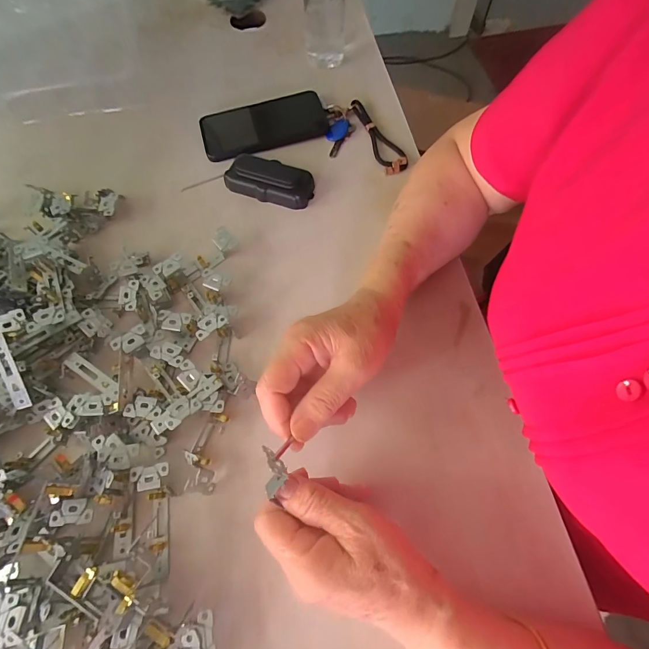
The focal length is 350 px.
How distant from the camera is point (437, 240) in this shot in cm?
33.9

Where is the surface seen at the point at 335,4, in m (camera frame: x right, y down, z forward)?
(0.014, -0.429, 0.474)

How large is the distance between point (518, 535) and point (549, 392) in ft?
0.479

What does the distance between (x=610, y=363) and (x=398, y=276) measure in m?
0.155

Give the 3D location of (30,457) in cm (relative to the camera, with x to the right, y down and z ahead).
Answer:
(-26.8, 12.1, 32.1)

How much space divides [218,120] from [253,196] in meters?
0.153

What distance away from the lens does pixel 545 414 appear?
0.738ft

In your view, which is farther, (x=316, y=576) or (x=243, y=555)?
(x=243, y=555)

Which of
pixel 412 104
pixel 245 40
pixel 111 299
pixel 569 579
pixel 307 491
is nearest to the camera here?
pixel 307 491

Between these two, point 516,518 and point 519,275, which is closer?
point 519,275

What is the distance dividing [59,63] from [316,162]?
299 millimetres

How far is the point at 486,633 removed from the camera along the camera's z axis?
222 millimetres

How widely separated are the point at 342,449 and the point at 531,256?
21.5 centimetres

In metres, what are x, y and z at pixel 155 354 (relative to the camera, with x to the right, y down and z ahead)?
(-0.161, 0.029, 0.336)

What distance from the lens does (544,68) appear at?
246 mm

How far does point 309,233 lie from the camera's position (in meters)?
0.428

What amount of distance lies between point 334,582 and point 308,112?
56.6 cm

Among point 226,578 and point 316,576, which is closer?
point 316,576

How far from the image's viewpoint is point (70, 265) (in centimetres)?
37.1

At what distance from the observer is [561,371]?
21.8 centimetres

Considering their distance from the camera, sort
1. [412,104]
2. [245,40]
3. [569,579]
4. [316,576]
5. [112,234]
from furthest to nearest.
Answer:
[412,104] > [245,40] > [112,234] > [569,579] > [316,576]

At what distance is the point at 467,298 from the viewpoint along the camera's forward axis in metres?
0.372

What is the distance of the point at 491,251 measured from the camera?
0.658 meters
